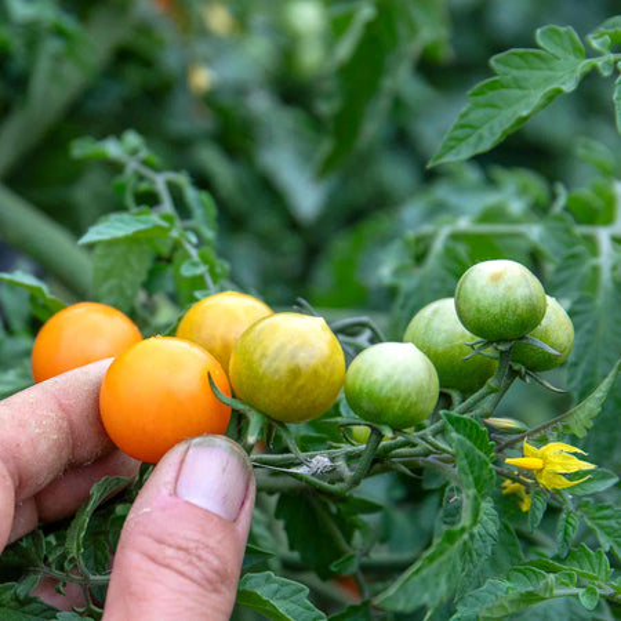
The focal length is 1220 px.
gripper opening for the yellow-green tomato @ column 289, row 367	2.5 cm
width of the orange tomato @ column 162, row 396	2.9 cm
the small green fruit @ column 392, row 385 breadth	2.0 cm
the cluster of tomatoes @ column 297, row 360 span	12.0 cm
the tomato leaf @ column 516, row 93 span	5.0 cm
